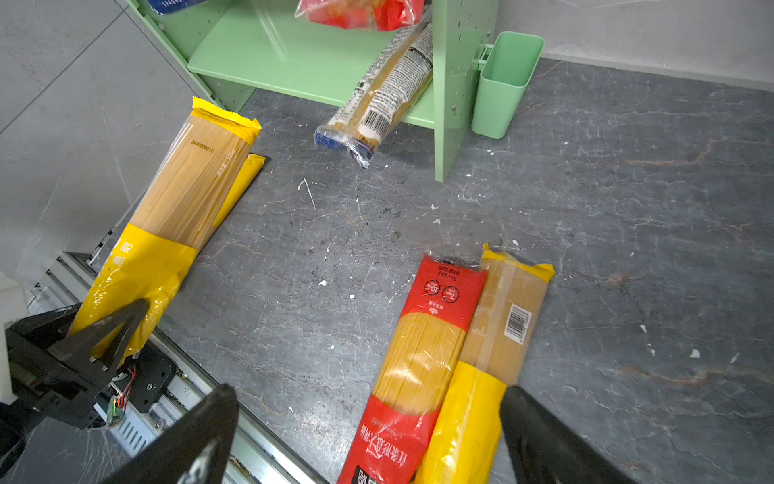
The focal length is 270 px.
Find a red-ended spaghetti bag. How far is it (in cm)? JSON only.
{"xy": [423, 356], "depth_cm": 32.6}
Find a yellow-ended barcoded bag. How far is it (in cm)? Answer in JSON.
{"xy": [503, 335], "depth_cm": 31.5}
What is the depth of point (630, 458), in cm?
28.1
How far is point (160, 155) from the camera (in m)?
0.663
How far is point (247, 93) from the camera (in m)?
0.617
